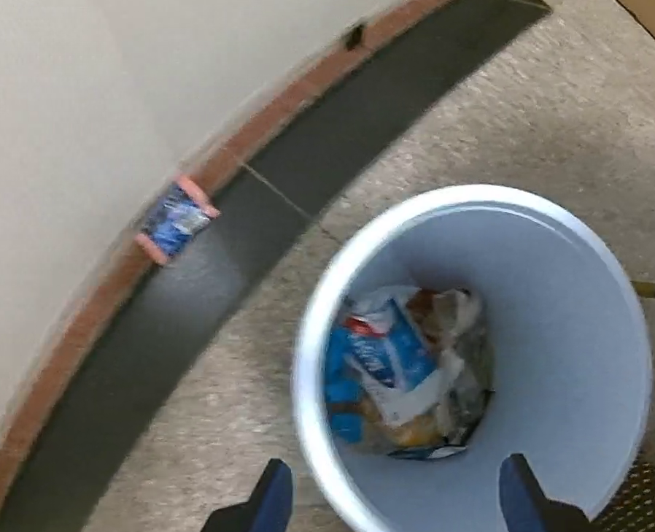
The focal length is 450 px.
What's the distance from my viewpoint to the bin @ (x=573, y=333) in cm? Roughly 32.7 cm.
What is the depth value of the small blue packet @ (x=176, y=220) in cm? Roughly 48.8 cm.
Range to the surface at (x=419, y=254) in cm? Roughly 37.5 cm.
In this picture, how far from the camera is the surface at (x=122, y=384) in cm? Roughly 46.7 cm.
